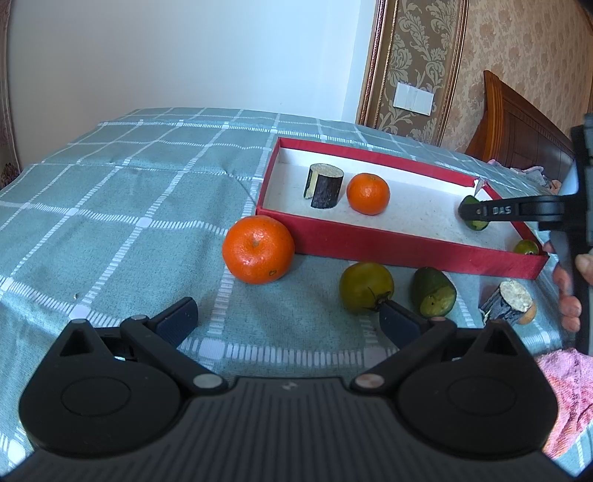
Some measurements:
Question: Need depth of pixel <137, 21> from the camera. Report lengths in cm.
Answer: 54.0 centimetres

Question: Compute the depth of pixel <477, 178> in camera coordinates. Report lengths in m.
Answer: 0.347 metres

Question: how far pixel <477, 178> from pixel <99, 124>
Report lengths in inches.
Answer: 28.0 inches

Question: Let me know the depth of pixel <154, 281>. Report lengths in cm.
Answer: 16.5 centimetres

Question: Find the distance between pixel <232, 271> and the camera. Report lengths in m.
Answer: 0.166 metres

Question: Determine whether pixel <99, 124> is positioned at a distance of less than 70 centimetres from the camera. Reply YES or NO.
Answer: YES

